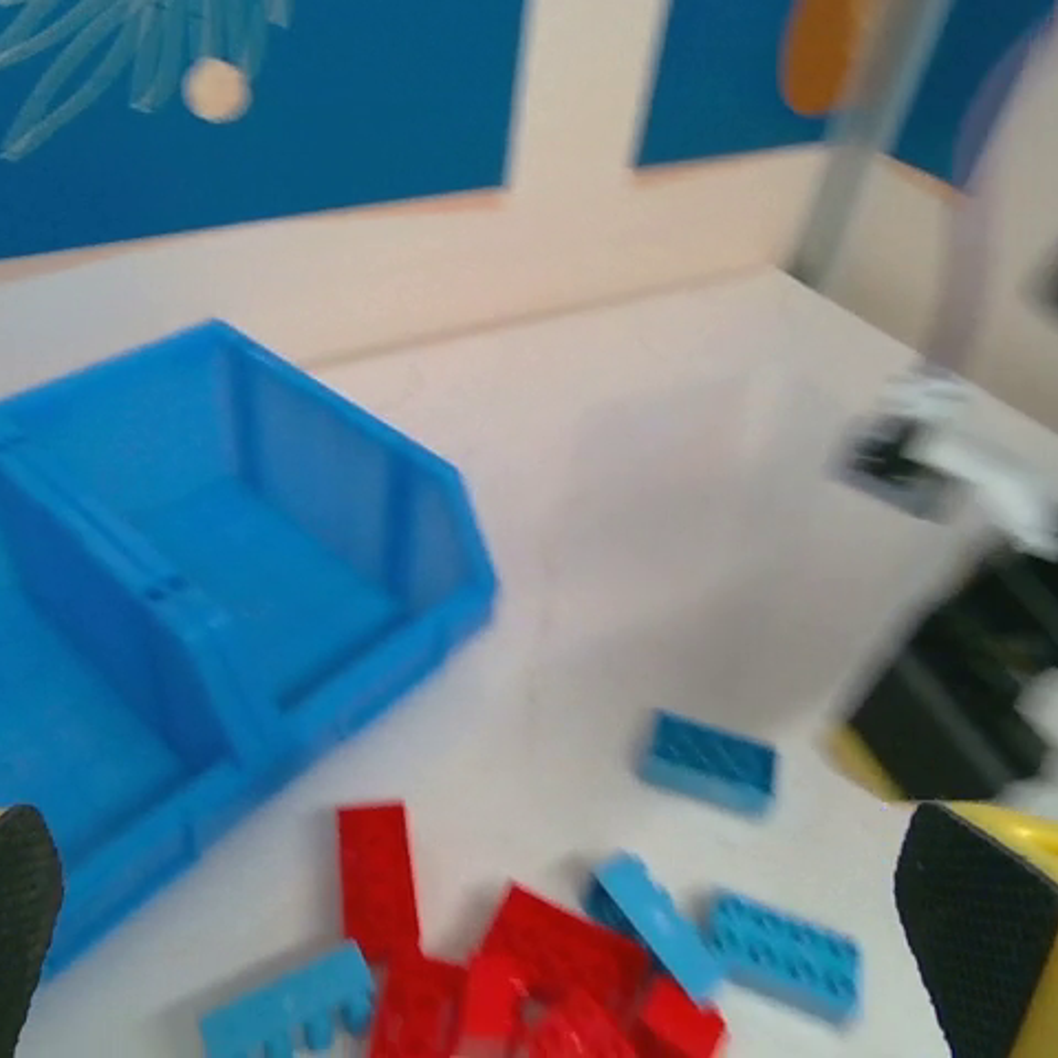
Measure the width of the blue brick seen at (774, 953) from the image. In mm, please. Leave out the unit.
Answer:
34
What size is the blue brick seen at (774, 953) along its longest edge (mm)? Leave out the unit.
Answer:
63
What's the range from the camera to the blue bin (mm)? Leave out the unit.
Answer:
378
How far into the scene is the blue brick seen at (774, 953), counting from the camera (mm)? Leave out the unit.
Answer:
360
